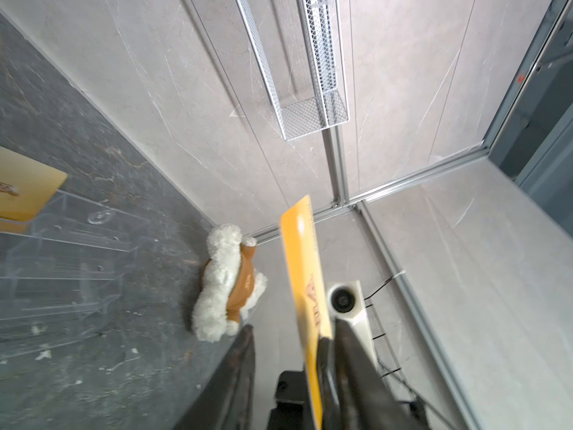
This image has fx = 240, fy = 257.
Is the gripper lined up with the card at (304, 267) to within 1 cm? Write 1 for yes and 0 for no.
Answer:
0
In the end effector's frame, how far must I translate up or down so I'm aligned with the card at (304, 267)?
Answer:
up 2.5 cm
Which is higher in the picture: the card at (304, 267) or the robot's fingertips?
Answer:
the card at (304, 267)
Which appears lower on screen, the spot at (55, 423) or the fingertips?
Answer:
the spot at (55, 423)
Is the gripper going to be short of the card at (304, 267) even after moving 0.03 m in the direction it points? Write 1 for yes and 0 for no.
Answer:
0
